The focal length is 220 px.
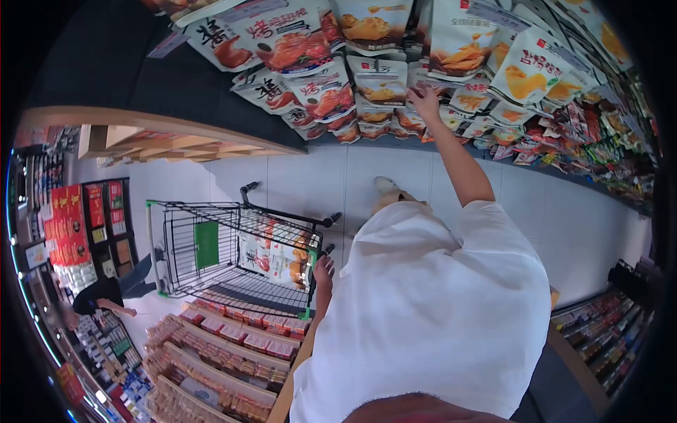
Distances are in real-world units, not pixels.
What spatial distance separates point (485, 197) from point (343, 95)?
1.672ft

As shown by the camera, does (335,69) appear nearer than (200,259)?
Yes

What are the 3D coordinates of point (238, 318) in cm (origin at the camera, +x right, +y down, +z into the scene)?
(-80.4, 81.9, 148.5)

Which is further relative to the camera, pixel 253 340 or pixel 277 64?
pixel 253 340

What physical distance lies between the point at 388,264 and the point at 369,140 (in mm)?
1125

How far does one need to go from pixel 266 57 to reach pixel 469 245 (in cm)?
52.1

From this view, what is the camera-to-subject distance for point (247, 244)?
118.9 cm

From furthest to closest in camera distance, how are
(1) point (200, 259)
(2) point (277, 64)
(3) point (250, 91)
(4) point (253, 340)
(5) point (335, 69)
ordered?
1. (4) point (253, 340)
2. (1) point (200, 259)
3. (3) point (250, 91)
4. (5) point (335, 69)
5. (2) point (277, 64)

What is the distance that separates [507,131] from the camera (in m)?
0.75

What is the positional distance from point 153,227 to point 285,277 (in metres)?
1.53

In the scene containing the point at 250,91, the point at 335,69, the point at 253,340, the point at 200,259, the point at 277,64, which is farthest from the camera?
the point at 253,340

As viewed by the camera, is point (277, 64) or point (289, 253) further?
point (289, 253)

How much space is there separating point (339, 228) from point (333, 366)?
1.30 m

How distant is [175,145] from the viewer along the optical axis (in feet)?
2.45

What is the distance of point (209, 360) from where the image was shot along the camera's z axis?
37.27 inches

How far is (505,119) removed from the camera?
0.59 metres

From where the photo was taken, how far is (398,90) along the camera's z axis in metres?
0.55

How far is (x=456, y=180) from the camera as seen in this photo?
1.361 ft

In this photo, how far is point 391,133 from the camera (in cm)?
122.4

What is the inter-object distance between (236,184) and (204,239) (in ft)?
2.40

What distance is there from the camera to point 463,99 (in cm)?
56.6

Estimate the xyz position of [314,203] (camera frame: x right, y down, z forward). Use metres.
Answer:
(-0.169, -0.098, 1.525)

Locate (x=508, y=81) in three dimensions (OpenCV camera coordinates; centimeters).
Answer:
(38.2, -30.3, 29.8)
